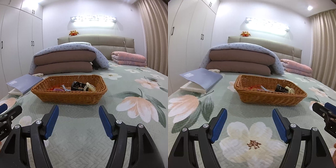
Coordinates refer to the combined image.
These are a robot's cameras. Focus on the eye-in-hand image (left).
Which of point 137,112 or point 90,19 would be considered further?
point 90,19

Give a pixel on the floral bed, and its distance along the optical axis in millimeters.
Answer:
(79, 148), 128 millimeters

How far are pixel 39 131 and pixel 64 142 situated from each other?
119 millimetres

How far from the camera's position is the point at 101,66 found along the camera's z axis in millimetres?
805

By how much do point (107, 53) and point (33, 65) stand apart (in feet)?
4.860

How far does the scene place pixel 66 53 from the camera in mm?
690

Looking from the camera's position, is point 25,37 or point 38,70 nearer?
point 38,70

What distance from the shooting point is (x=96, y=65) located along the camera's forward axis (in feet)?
2.794

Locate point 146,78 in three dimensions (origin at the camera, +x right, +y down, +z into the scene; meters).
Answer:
(0.554, -0.056, 0.537)

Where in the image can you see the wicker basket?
[69,96]

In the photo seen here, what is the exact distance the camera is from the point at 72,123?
0.199 metres

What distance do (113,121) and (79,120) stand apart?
151mm

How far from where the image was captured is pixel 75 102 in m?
0.278

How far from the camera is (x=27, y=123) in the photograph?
18.0cm

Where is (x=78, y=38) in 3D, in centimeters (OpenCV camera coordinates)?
(-11.4, -101.8, 158.6)

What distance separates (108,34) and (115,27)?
31.6cm

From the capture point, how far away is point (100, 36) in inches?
60.88

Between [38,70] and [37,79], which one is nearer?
[37,79]

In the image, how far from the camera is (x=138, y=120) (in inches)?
6.98
